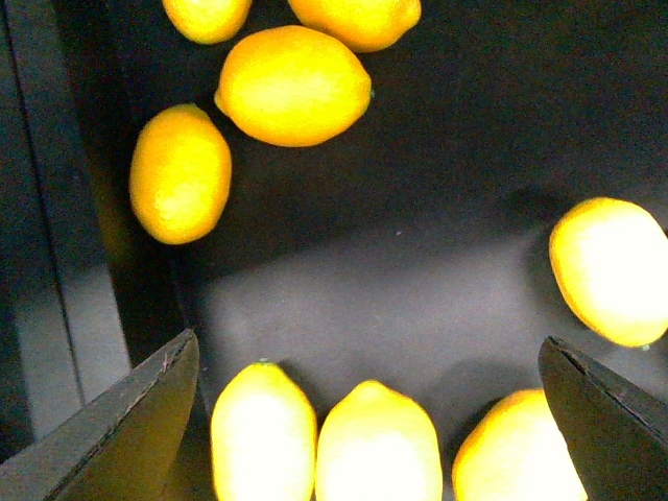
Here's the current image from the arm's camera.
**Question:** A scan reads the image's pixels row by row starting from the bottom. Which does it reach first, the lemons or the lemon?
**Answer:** the lemon

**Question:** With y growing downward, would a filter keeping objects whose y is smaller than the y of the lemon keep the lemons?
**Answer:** yes

